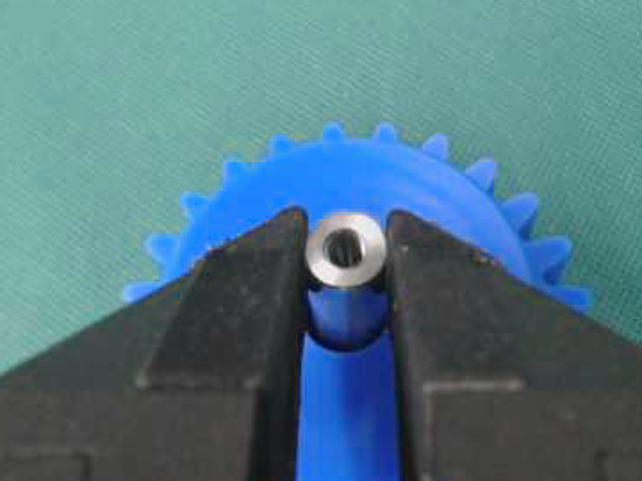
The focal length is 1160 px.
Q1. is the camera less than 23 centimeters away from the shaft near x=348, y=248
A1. Yep

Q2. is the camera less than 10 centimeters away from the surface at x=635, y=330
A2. Nope

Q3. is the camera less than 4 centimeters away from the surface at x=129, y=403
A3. Nope

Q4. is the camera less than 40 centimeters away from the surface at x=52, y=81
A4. Yep

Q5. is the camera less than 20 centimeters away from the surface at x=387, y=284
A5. Yep

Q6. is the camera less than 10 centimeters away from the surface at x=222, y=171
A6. Nope

